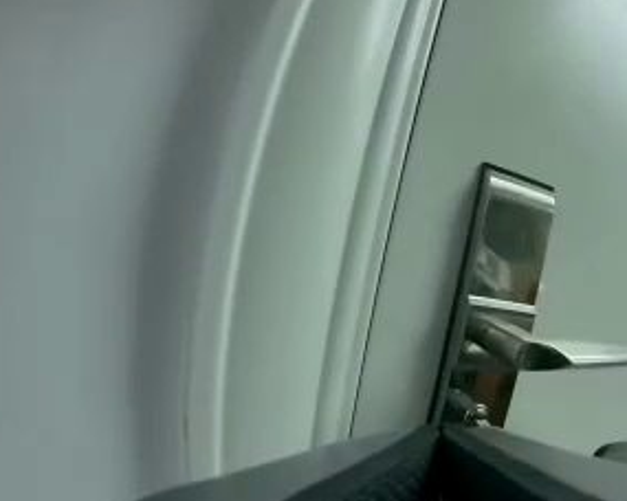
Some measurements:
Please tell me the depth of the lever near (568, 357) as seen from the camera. 6.1 in.
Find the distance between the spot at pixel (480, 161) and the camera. 8.6 in.
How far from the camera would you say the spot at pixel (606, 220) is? 8.7 in.
